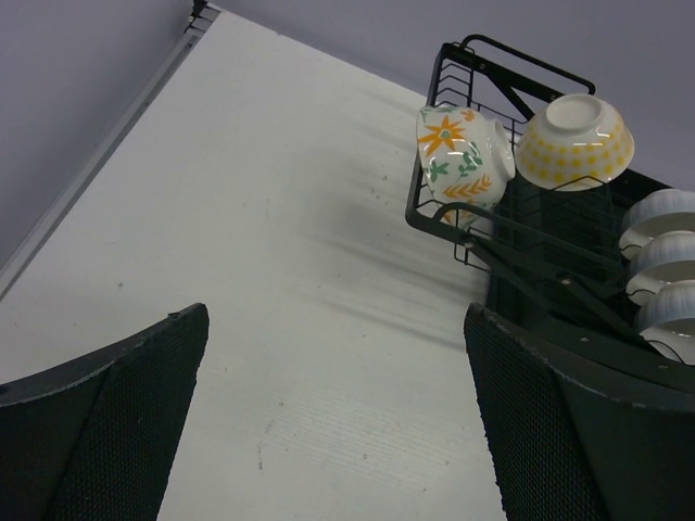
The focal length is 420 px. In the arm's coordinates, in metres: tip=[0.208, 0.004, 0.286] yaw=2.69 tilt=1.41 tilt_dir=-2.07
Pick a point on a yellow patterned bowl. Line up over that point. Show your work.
Yellow patterned bowl: at (576, 147)
Spot straight below the gripper: (252, 450)
Error right in the picture ≈ 0.267 m
Error up in the picture ≈ 0.264 m
Picture right, in the arm's axes = (cos(yaw), sin(yaw)) = (cos(2.69), sin(2.69)) = (-0.900, 0.436)
Picture up, in the arm's axes = (-sin(yaw), cos(yaw)) = (-0.436, -0.900)
Move = error right * picture right + error up * picture up = 0.267 * (-0.900, 0.436) + 0.264 * (-0.436, -0.900) = (-0.355, -0.121) m
New position = tip + move = (0.208, 0.004) + (-0.355, -0.121) = (-0.147, -0.117) m
Length of the move = sqrt((-0.355)^2 + (-0.121)^2) = 0.375 m
Lined up to begin with (within 0.02 m)? 0.375 >= 0.02, so no
